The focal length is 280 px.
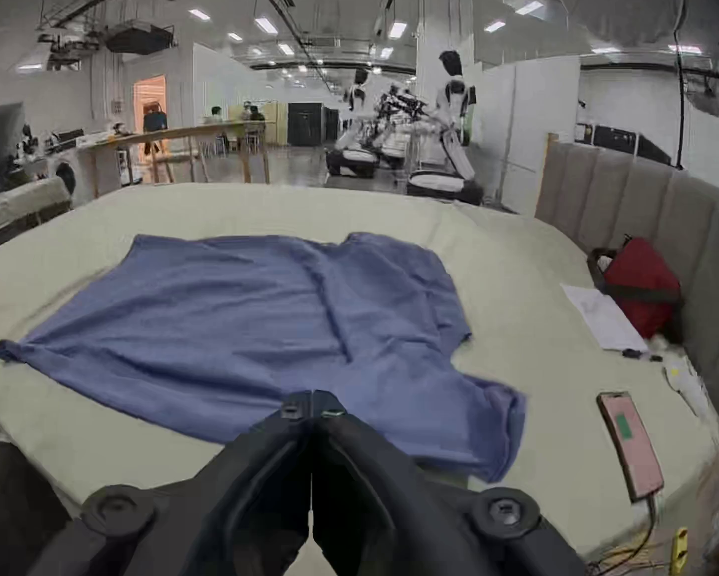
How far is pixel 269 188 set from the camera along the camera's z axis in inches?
40.05

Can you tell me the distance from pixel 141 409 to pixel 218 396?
0.081 m

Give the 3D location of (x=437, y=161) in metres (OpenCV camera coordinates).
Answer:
(1.529, -2.329, 4.906)

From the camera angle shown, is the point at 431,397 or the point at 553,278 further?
the point at 553,278

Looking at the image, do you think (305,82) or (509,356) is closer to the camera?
(509,356)

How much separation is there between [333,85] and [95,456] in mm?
8547

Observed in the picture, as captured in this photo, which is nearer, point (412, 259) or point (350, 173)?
point (412, 259)

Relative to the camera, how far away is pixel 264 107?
6.473 m

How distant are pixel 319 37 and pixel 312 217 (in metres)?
8.433

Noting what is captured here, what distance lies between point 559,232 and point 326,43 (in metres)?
8.366

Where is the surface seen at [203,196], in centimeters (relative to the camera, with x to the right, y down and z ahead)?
(-56.3, -33.4, 88.5)

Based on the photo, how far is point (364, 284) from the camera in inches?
17.35

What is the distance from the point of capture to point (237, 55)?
5568 mm

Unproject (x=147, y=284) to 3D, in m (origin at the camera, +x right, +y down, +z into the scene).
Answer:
(-0.335, -0.002, 0.365)

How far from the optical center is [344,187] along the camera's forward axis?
3.279 meters

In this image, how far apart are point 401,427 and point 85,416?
1.017 feet

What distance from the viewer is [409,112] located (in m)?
2.388

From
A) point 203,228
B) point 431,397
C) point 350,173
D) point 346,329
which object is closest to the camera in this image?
point 431,397

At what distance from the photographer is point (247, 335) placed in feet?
1.041

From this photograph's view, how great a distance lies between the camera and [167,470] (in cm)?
16.6

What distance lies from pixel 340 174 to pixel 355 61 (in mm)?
5328

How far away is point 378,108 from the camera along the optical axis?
3.291 meters

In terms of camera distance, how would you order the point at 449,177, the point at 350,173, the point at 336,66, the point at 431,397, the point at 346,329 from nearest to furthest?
the point at 431,397 → the point at 346,329 → the point at 449,177 → the point at 350,173 → the point at 336,66
